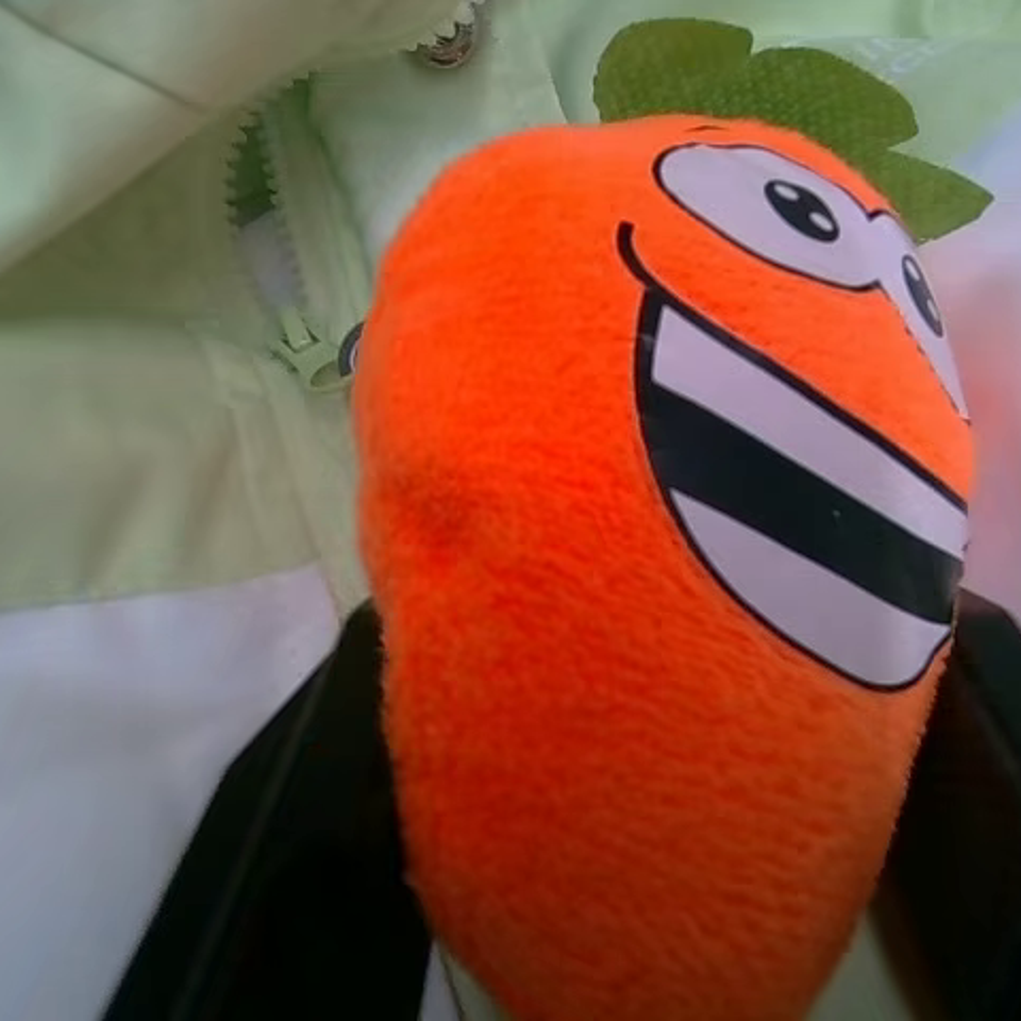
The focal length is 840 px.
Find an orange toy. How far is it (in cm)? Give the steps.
Pixel: (666, 441)
Edge pixels: (371, 568), (960, 568)
Size in the image = 960 - 371 = 589 px
Actual size ≈ 4.8 cm
Distance = focal length * actual size / size in the image = 840 * 4.8 / 589 = 6.8 cm
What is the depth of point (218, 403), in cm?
12.3
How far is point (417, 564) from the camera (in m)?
0.063
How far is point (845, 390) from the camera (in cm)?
7.0
